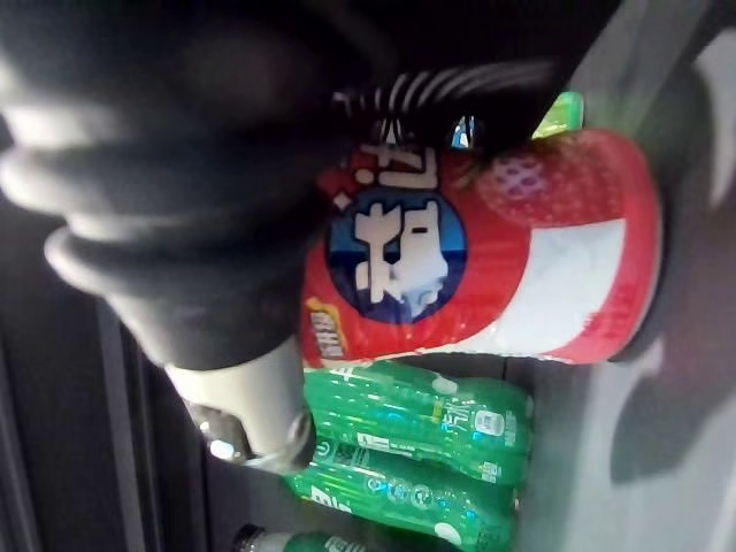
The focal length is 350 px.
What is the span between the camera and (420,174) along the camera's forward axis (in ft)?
0.271

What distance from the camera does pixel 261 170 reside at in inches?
2.00

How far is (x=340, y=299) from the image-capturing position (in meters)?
0.083

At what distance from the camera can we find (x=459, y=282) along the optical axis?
0.267 feet

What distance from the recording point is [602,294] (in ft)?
0.262

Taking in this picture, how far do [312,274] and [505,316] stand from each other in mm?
48

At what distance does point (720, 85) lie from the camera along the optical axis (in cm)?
6.8

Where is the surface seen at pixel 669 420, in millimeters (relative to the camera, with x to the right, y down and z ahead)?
(71, 30, 78)

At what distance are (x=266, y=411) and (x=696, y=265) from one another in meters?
0.100

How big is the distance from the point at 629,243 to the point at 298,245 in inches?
2.88

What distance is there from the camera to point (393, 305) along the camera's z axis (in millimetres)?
83

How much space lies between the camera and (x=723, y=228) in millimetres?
66

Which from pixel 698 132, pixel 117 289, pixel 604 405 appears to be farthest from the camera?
pixel 604 405

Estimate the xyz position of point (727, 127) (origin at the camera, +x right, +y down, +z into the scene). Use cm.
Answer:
(7.2, -3.2, 6.6)

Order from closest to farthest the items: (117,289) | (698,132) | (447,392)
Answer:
(117,289) < (698,132) < (447,392)

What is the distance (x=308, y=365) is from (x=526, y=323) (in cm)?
5.7

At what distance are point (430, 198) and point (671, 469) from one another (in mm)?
81

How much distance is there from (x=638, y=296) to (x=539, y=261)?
0.024 meters

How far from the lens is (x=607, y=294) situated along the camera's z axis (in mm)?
80

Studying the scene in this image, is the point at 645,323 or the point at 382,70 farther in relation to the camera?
the point at 645,323

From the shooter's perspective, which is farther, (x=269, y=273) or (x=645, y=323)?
(x=645, y=323)

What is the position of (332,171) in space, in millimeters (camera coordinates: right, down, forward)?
(-6, -28, 82)

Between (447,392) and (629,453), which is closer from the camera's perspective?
(629,453)
